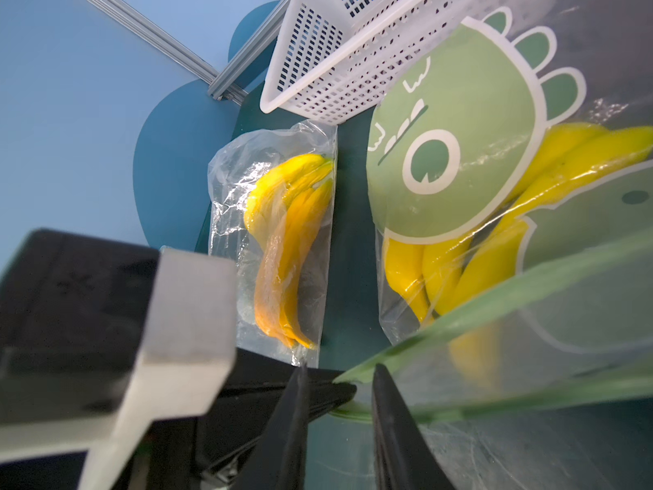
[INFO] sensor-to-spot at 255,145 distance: 395 mm
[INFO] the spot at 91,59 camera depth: 625 mm
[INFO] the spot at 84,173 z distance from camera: 617 mm
